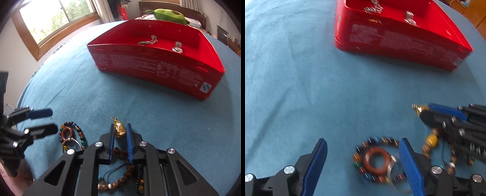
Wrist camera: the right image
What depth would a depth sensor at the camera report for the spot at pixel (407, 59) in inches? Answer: 9.1
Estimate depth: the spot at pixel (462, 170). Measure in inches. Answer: 6.6
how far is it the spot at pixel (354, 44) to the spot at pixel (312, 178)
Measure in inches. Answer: 6.8
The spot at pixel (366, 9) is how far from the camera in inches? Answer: 11.1
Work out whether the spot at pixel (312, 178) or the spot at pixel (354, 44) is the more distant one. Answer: spot at pixel (354, 44)
